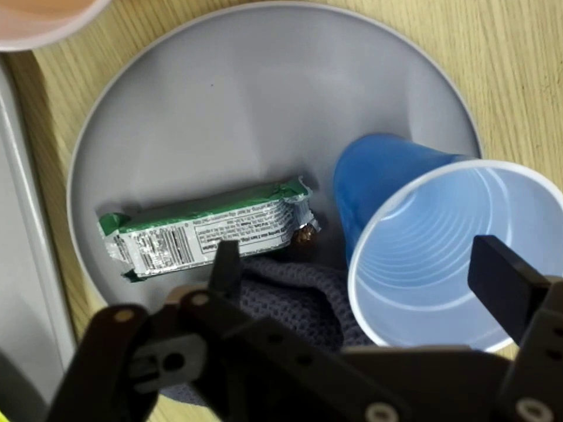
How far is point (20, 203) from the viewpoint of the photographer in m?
0.267

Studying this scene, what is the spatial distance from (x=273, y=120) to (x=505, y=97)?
0.478 feet

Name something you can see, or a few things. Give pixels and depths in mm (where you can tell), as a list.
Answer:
- grey round plate (247,88): 251 mm
- blue cup (379,176)
- dark grey cloth (294,299): 241 mm

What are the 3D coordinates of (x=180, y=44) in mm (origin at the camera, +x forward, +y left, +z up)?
(231, 55, 91)

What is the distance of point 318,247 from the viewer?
0.300 metres

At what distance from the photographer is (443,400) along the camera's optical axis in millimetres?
81

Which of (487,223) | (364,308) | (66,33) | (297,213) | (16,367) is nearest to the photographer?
(66,33)

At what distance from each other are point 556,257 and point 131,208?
23.2 centimetres

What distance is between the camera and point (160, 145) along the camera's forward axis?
0.261 meters

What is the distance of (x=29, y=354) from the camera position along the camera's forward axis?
32.1cm

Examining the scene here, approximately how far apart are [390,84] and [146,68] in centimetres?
14.0

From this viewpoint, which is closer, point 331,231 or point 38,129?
point 38,129

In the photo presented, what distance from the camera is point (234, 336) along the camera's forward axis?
0.092 meters

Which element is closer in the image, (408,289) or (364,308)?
(364,308)

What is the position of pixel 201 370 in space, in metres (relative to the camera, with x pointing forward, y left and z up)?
(0.107, 0.020, -0.040)

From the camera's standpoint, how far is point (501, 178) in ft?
0.626

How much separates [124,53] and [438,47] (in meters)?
0.182

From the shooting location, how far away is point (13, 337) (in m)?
0.313
